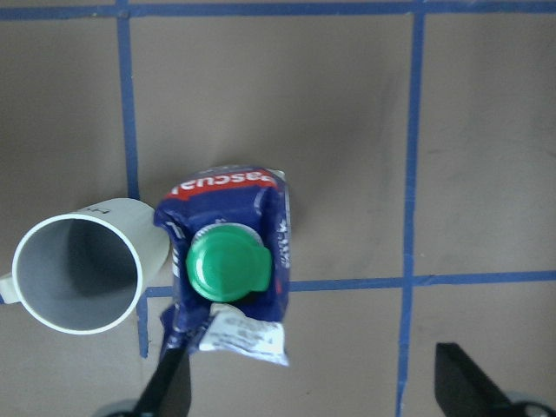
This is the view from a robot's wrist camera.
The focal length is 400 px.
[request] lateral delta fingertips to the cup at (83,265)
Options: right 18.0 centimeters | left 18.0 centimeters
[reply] left 18.0 centimeters
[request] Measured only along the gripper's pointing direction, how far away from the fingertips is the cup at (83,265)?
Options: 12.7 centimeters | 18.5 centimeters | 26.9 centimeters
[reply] 18.5 centimeters
